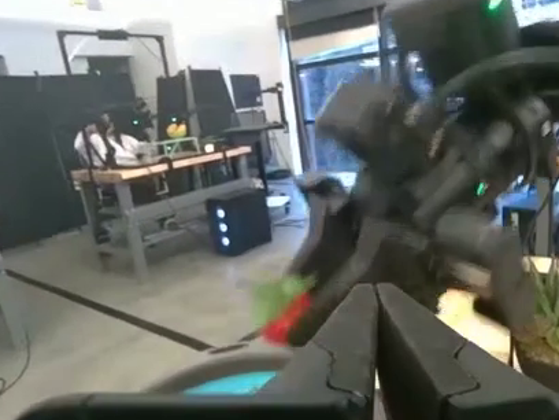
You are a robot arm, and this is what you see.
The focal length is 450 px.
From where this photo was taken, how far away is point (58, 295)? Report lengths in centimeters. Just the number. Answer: 336
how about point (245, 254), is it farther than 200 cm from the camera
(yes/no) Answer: yes
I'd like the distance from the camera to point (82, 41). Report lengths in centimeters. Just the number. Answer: 438
